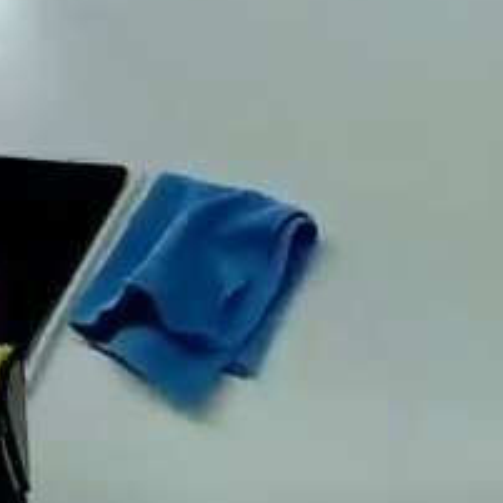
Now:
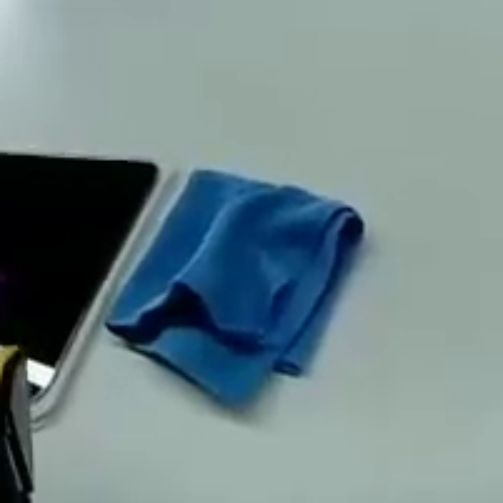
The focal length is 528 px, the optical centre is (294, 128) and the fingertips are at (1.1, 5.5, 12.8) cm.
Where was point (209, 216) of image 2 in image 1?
[168, 219]
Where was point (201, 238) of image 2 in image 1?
[156, 241]
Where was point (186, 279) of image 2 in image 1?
[137, 280]
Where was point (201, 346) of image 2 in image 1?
[154, 346]
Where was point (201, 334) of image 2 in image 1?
[154, 334]
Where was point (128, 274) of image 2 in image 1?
[93, 274]
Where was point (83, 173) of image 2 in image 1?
[61, 176]
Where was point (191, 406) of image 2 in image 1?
[147, 405]
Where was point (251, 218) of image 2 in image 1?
[208, 222]
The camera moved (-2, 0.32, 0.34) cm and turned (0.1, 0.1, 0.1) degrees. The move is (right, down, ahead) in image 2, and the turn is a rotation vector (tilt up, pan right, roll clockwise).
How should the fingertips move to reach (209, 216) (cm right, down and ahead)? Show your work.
Same point in image 1: (168, 219)
Lens distortion: too large to triangulate
Depth by eye ≈ 25.4 cm
Right of the camera = (x − centre x) × depth ÷ focal length = (209 − 294) × 25.4 ÷ 528 = -4.1 cm
Down from the camera = (y − centre y) × depth ÷ focal length = (216 − 128) × 25.4 ÷ 528 = 4.2 cm
From the fingertips = (right, down, depth) − fingertips = (-4.1, 4.2, 25.4) − (1.1, 5.5, 12.8) = (-5.2, -1.3, 12.6) cm
Between the fingers? no
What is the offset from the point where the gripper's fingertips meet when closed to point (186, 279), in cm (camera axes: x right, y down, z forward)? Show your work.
Same point in image 1: (137, 280)
Lens distortion: too large to triangulate
Depth by eye ≈ 19.5 cm
Right of the camera ≈ -4.2 cm
Down from the camera ≈ 5.8 cm
From the fingertips = (right, down, depth) − fingertips = (-4.2, 5.8, 19.5) − (1.1, 5.5, 12.8) = (-5.3, 0.3, 6.7) cm
Between the fingers? no
